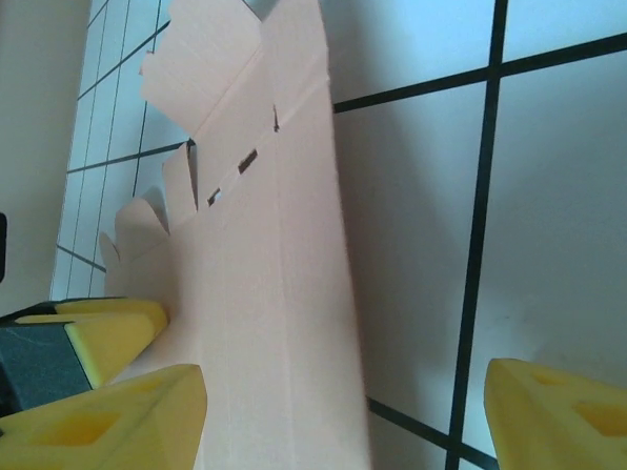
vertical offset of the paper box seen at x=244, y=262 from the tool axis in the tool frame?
It's 2.3 centimeters down.

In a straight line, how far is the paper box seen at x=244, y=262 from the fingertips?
Around 10.3 centimeters, I'd say.

